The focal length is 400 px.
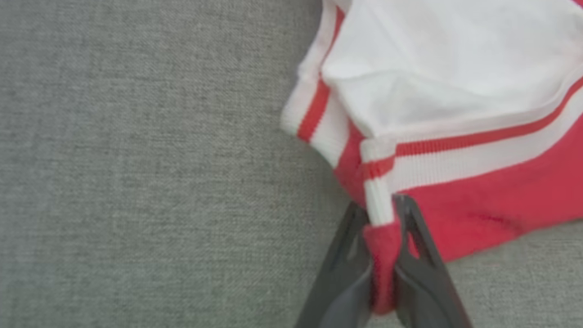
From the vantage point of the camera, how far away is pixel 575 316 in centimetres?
11.5

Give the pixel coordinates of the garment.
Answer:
(382, 259)

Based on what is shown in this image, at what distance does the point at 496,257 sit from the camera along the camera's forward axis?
12.2 cm

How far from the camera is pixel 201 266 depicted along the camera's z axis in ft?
0.37

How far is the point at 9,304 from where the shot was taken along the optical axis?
10.6 centimetres

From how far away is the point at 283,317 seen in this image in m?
0.11

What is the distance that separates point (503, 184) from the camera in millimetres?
127

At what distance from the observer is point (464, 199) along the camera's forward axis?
0.406 ft

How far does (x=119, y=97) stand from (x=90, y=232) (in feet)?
0.13

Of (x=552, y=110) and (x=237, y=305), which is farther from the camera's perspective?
(x=552, y=110)

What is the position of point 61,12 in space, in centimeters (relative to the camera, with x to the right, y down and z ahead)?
(-7.0, -4.7, 13.8)

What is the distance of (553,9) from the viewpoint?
147mm

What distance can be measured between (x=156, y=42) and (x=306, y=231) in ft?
0.25

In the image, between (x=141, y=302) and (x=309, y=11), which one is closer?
(x=141, y=302)

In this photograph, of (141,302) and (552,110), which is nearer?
(141,302)

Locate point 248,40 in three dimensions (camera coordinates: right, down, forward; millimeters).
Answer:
(-14, -42, 141)

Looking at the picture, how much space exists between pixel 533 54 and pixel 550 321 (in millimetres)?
100

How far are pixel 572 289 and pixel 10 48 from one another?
0.631 ft

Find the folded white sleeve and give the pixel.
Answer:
(450, 56)
